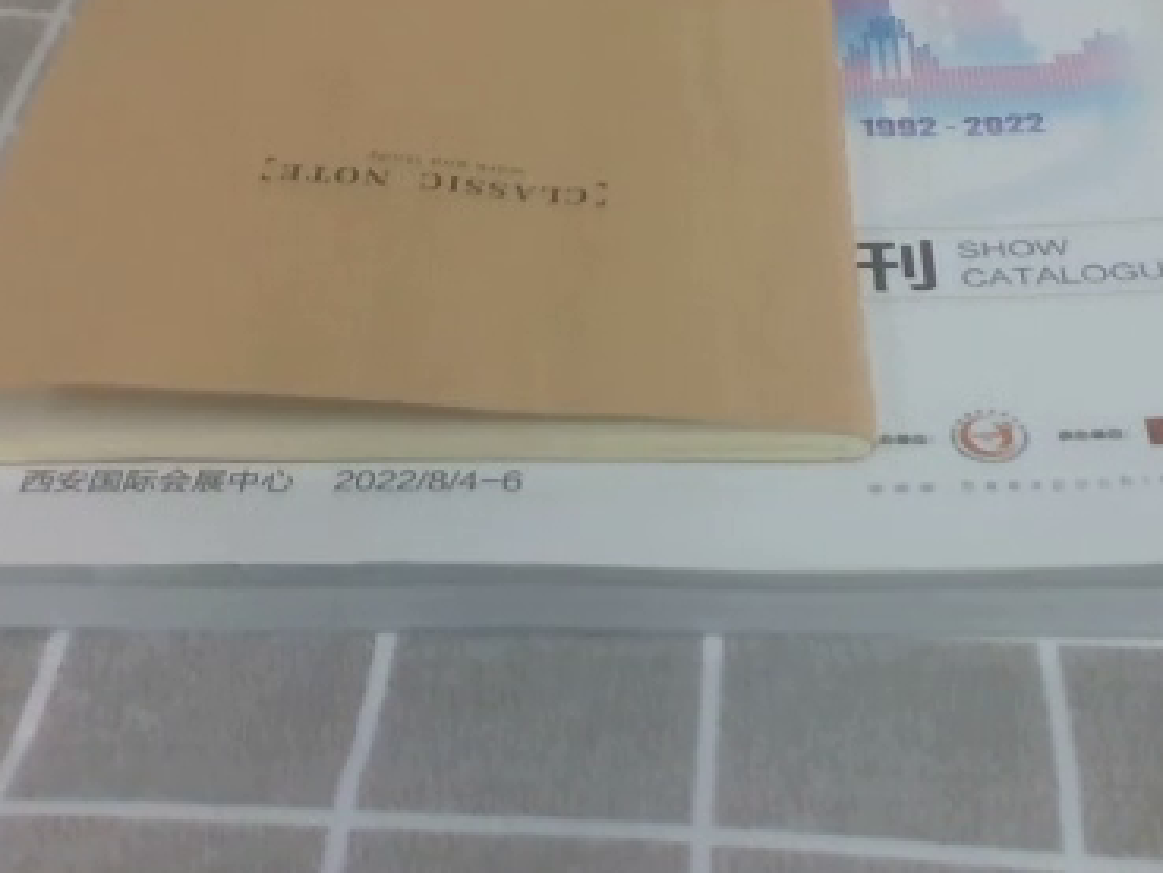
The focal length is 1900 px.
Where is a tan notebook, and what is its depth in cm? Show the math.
Position in the image: (430, 143)
Endpoints: (28, 112), (838, 108)
Span in pixels = √((838 − 28)² + (112 − 108)²) = 810 px
Actual span ≈ 14.3 cm
Depth = focal length × actual span / span in pixels = 1900 × 14.3 / 810 = 33.5 cm
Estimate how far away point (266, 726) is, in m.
0.271
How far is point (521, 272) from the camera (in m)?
0.307
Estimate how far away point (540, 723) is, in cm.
27.0
